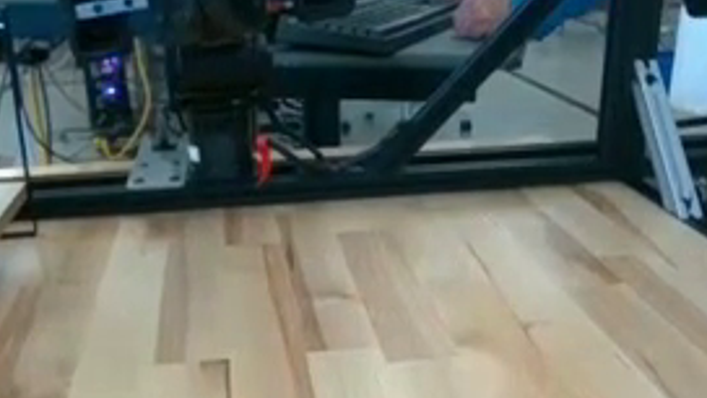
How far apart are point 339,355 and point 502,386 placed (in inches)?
3.79

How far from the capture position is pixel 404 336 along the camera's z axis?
509 millimetres

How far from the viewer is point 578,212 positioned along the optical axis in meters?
0.717

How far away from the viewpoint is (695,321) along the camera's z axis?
52.5 centimetres

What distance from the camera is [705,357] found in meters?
0.482

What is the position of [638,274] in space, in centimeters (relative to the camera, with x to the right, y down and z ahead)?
(19.8, 5.4, 59.7)

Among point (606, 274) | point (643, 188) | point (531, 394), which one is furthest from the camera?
point (643, 188)

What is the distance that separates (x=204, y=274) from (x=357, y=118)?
692 millimetres

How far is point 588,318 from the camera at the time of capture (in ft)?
1.741

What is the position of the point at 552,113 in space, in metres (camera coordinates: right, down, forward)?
(0.208, -0.087, 0.915)

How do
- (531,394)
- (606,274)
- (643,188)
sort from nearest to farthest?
(531,394) < (606,274) < (643,188)

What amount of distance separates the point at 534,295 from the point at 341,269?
0.136 metres

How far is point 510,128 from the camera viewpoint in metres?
0.903

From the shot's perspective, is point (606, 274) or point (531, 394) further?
point (606, 274)

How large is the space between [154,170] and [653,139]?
446 millimetres

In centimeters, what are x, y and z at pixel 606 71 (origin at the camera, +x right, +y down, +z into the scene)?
(22.7, -11.2, 79.0)

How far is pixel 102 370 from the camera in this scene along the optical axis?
1.544ft

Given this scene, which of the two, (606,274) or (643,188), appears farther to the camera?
(643,188)

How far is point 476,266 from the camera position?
24.02 inches

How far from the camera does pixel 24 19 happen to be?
1.287m

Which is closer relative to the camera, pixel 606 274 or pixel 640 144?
pixel 606 274

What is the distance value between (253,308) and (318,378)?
101 millimetres

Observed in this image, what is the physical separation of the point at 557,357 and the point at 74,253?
375 millimetres
